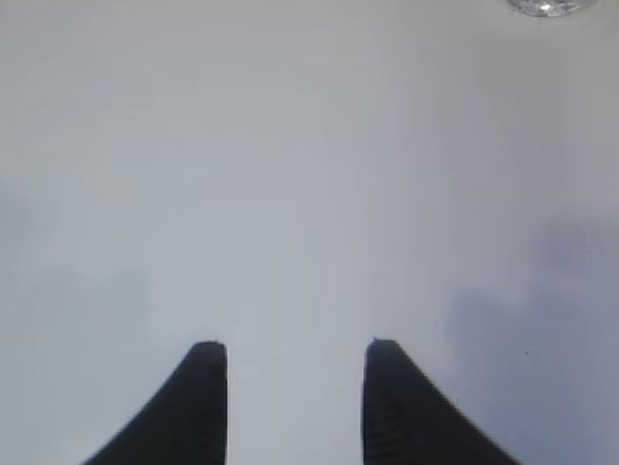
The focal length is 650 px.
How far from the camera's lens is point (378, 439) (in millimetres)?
105

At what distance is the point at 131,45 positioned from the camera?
37.8 cm

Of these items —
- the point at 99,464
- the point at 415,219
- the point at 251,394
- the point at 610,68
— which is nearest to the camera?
the point at 99,464

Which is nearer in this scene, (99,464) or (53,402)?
(99,464)

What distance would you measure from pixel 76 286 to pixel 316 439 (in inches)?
5.57

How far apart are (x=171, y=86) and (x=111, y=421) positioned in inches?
7.23

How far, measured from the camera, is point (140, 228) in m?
0.337

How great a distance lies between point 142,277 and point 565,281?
0.683ft

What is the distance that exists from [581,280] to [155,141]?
0.230 metres

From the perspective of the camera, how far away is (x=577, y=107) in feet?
1.164

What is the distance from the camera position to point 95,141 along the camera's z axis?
35.6 centimetres

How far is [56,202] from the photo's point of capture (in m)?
0.344

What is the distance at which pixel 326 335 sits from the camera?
315 millimetres

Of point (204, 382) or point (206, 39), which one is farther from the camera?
point (206, 39)

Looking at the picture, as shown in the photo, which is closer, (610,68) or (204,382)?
(204,382)

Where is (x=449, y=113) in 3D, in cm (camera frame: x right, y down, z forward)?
(7.6, -6.5, 35.6)

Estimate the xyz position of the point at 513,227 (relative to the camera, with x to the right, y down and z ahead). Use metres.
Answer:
(0.102, -0.003, 0.332)

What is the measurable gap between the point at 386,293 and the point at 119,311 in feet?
0.436

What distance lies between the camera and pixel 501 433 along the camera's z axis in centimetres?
29.8

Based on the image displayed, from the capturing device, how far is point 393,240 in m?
0.331

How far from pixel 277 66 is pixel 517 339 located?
0.637 ft

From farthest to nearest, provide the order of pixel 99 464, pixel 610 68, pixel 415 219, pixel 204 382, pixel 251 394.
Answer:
1. pixel 610 68
2. pixel 415 219
3. pixel 251 394
4. pixel 204 382
5. pixel 99 464

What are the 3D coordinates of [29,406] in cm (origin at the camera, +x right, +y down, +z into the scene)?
(-13.3, 8.2, 30.8)
